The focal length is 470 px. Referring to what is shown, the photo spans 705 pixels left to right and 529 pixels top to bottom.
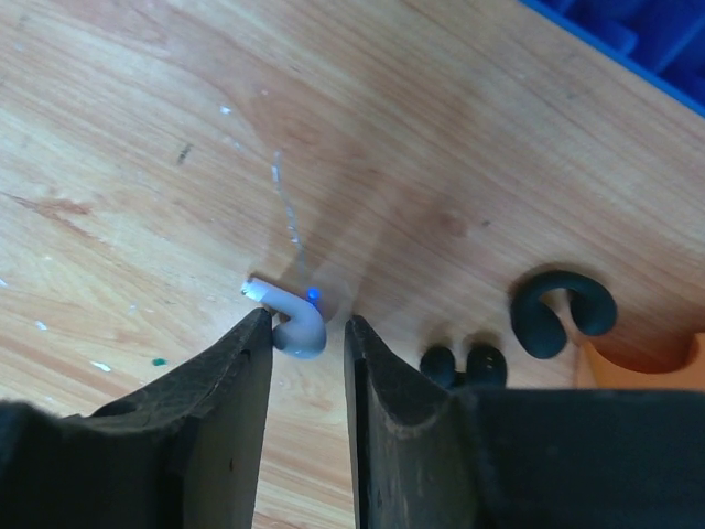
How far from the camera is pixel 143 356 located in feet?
0.556

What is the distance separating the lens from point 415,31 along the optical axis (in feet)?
0.319

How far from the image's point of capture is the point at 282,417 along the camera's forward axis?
0.185 m

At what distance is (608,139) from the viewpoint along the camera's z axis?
0.108 meters

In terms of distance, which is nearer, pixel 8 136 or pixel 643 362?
pixel 8 136

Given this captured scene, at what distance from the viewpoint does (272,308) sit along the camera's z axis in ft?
0.490

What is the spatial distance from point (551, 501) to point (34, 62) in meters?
0.132

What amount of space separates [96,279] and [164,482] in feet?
0.375

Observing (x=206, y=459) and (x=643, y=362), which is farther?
(x=643, y=362)

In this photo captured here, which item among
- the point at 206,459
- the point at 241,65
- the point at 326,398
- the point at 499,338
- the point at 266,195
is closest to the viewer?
the point at 206,459

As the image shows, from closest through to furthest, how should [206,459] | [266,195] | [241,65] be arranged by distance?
[206,459]
[241,65]
[266,195]

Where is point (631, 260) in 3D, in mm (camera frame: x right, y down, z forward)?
(73, -1, 128)

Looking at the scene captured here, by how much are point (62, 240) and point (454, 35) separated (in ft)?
0.406

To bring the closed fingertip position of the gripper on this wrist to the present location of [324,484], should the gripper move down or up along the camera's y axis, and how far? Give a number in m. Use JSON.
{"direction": "down", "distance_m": 0.083}

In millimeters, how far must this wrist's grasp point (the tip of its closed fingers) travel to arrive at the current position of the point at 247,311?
20

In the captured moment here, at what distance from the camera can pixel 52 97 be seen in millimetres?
111

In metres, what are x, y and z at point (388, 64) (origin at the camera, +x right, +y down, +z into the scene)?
(0.008, -0.043, 0.102)

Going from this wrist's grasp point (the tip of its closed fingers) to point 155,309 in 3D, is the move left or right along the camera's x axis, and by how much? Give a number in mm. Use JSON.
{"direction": "left", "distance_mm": 51}

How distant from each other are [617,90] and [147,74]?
0.340 ft

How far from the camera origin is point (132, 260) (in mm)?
141

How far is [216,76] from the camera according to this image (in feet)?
0.346

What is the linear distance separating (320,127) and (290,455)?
0.148 metres

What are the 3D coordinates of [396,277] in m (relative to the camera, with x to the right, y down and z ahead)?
(0.012, 0.004, 0.137)

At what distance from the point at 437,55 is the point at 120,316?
12.9 cm

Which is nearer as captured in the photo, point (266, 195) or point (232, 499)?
point (232, 499)

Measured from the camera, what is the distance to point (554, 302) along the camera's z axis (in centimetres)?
13.7

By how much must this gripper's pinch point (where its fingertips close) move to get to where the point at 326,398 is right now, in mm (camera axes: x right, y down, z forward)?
(5, 33, 27)
